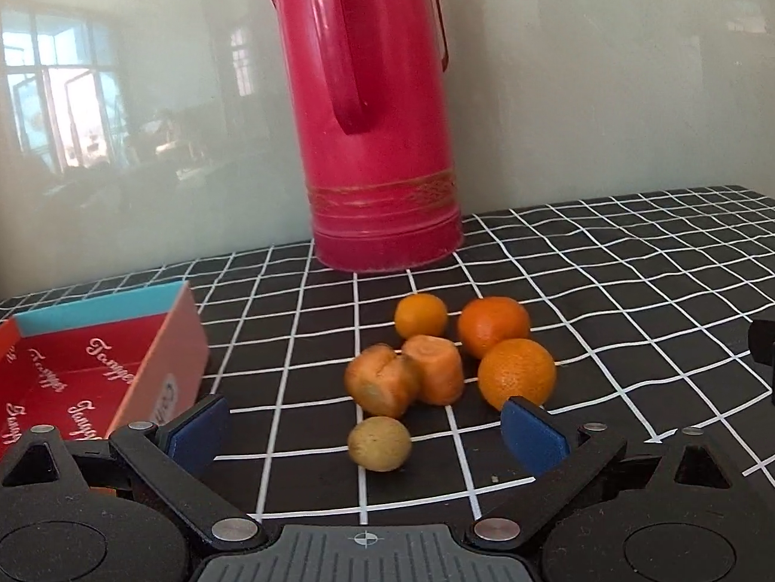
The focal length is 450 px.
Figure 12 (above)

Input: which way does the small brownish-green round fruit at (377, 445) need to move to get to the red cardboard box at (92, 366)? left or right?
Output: Left.
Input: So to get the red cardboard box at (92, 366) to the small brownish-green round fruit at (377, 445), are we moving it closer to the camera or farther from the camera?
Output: Closer.
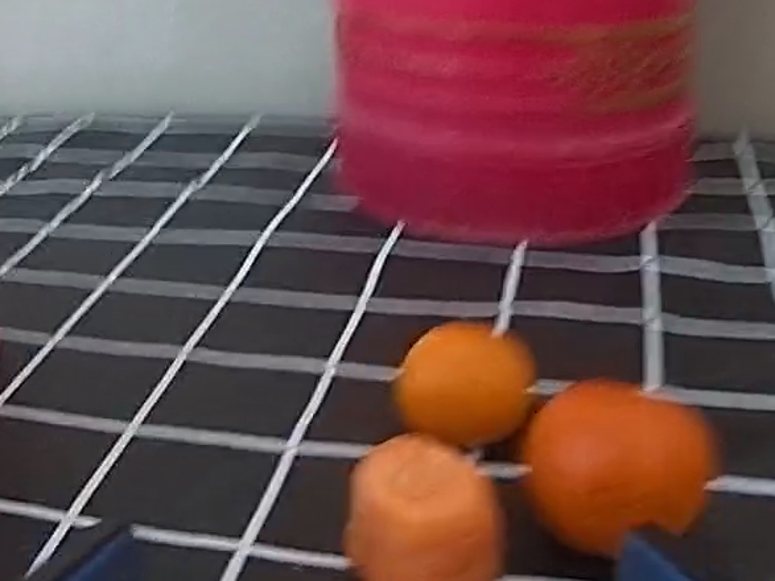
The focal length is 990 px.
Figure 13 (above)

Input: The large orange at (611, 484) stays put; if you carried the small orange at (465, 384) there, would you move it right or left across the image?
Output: Right.
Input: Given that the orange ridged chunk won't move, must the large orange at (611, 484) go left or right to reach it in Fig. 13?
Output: Left.
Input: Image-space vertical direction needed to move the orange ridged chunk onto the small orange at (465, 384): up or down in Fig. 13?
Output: Up.
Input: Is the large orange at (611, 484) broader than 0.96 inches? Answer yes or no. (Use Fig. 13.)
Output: Yes.
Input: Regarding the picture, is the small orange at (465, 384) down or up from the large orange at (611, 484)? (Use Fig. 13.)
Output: Up.
